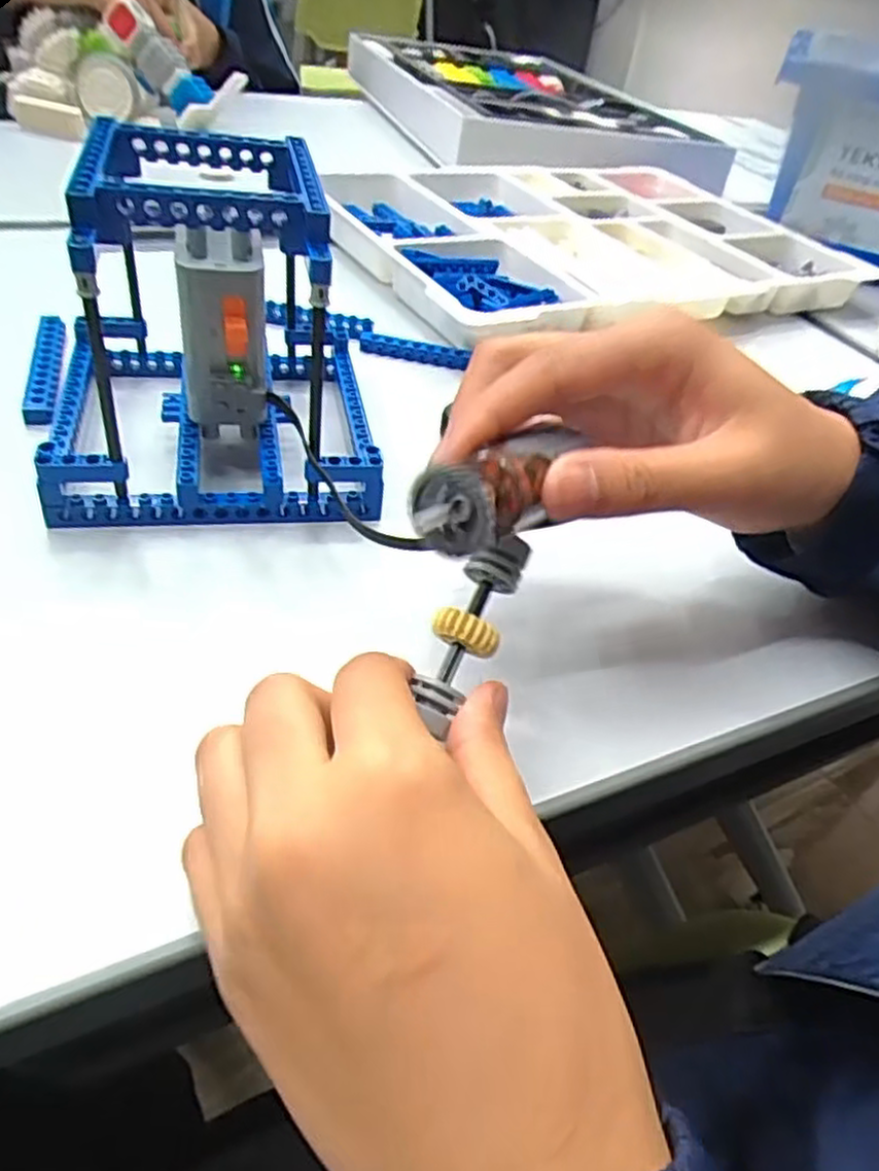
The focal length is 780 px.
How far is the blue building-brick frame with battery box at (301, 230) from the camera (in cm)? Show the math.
Edge pixels: (176, 127), (176, 527)
True size ≈ 16.2 cm
Size in the image = 527 − 127 = 400 px
Depth = focal length × true size / size in the image = 780 × 16.2 / 400 = 31.6 cm
